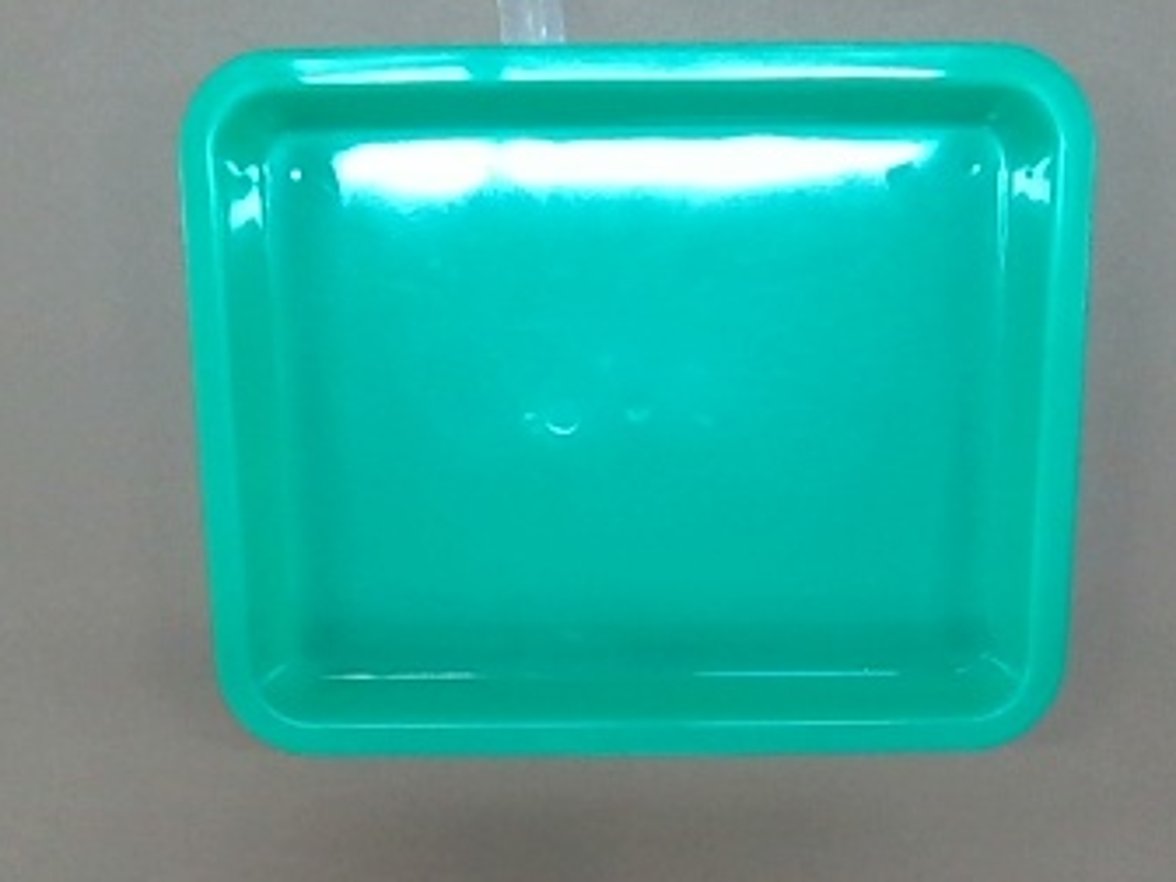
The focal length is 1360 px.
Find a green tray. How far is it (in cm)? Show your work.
Pixel: (645, 376)
Endpoints: (197, 397), (1079, 397)
Size in pixels = 1079 - 197 = 882 px
Real size ≈ 33.1 cm
Depth = focal length · real size / size in pixels = 1360 · 33.1 / 882 = 51.0 cm
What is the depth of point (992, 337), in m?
0.531
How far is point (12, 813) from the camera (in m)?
0.574
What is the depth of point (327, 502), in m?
0.545
